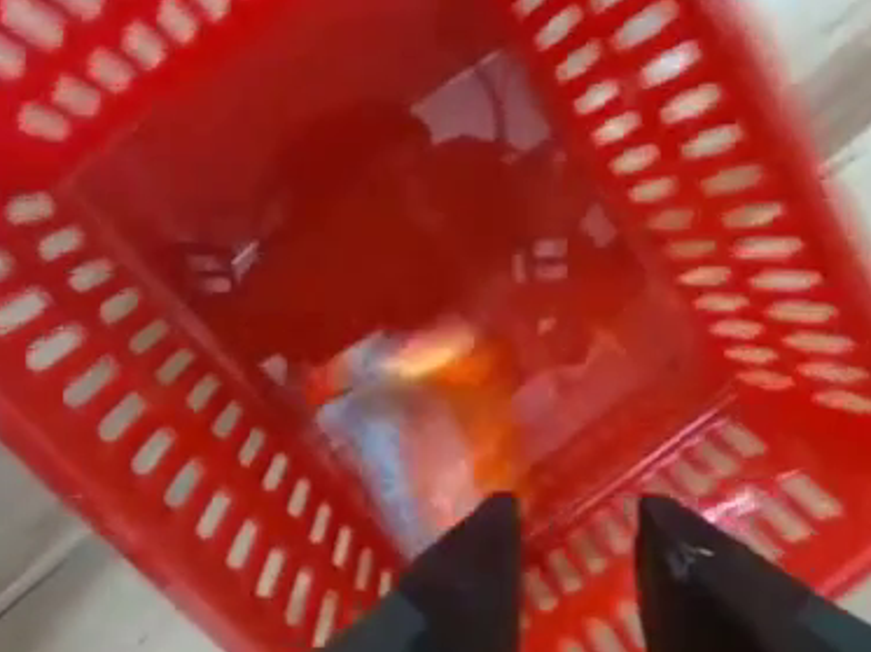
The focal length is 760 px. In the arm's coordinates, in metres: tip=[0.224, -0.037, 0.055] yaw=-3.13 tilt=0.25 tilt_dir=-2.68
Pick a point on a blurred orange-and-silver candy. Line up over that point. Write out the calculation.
Blurred orange-and-silver candy: at (426, 396)
Going straight down, the gripper lands at: (501, 422)
Offset right in the image ~ -0.017 m
Offset up in the image ~ 0.007 m
Image right, in the arm's axes = (cos(yaw), sin(yaw)) = (cos(-3.13), sin(-3.13)) = (-1.000, -0.012)
Image up, in the arm's axes = (-sin(yaw), cos(yaw)) = (0.012, -1.000)
Move = offset right * image right + offset up * image up = -0.017 * (-1.000, -0.012) + 0.007 * (0.012, -1.000) = (0.017, -0.007) m
New position = tip + move = (0.224, -0.037) + (0.017, -0.007) = (0.241, -0.044) m
Distance to move = sqrt(0.017**2 + (-0.007)**2) = 0.018 m
Already lined up (within 0.02 m)? 0.018 < 0.02, so yes
